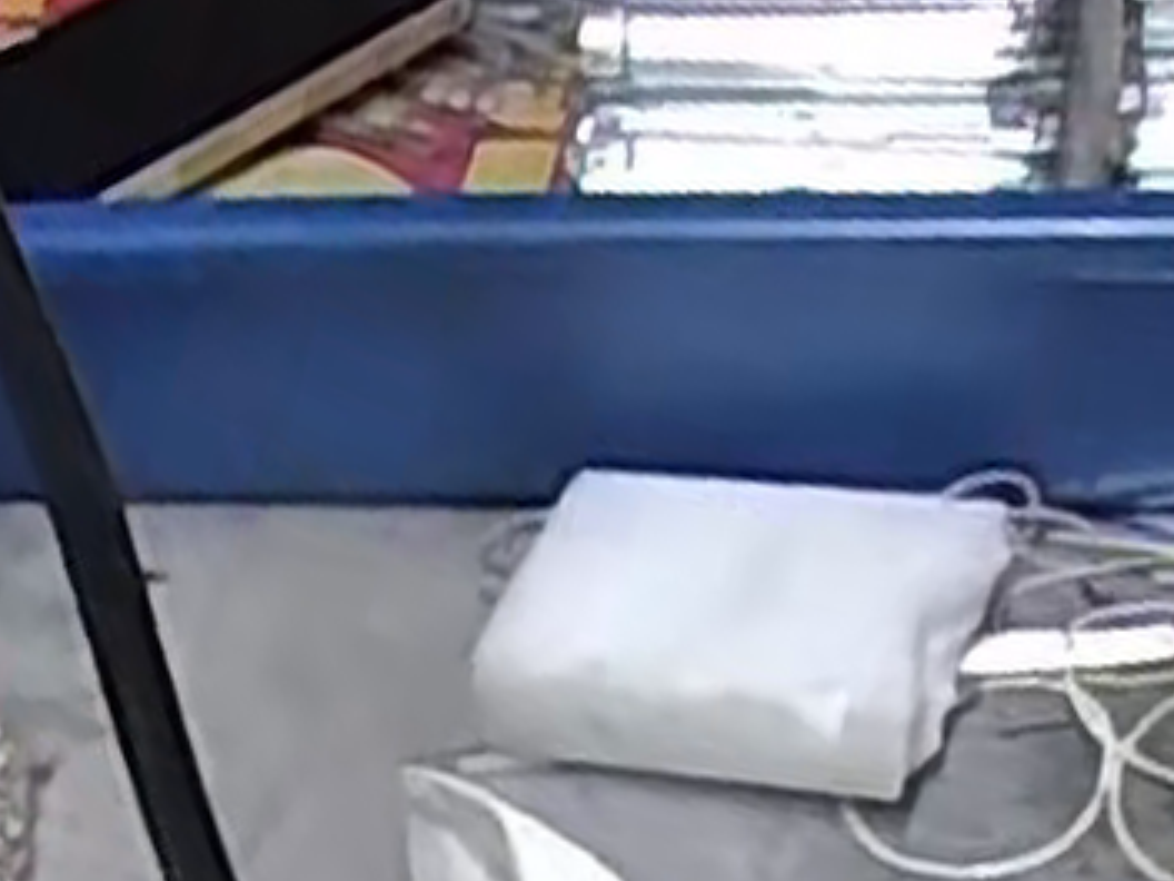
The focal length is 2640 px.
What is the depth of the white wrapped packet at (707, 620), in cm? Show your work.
Edges: (497, 599), (963, 661)
True size: about 8.6 cm
Size in the image = sqrt((963 - 497)^2 + (661 - 599)^2) = 470 px
Depth = focal length * true size / size in the image = 2640 * 8.6 / 470 = 48.3 cm
